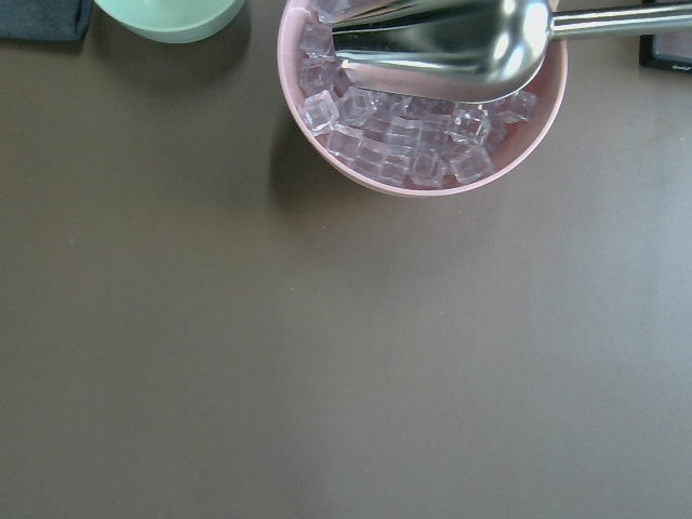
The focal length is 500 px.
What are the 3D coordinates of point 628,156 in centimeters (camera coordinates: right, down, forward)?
(24.6, -8.9, 43.6)

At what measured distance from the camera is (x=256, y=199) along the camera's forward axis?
0.42 metres

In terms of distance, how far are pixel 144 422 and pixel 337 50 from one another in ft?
1.04

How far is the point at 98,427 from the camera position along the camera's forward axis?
15.45 inches

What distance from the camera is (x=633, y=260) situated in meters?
0.43

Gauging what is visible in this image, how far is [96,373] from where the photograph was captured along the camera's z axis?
15.62 inches

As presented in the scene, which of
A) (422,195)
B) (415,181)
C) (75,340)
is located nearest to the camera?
(422,195)

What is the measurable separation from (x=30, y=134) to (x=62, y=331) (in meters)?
0.17

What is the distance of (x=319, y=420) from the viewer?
1.313ft

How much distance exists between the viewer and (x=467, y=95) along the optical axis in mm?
345

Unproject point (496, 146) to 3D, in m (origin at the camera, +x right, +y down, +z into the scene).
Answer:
(0.109, -0.082, 0.366)

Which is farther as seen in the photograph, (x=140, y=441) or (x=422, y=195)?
(x=140, y=441)

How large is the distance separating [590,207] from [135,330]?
1.292 ft

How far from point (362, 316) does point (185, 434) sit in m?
0.17

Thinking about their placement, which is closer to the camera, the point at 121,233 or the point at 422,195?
the point at 422,195

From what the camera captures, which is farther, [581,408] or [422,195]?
[581,408]

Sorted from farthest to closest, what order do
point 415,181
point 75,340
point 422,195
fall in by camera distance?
point 75,340 > point 415,181 > point 422,195

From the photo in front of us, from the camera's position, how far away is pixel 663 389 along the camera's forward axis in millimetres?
415

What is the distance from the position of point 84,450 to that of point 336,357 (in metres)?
0.21

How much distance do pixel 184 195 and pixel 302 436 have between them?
0.22 meters

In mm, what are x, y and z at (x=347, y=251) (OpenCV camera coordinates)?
(0, -5, 416)

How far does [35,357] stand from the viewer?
396mm

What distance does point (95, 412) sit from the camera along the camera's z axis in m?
0.39
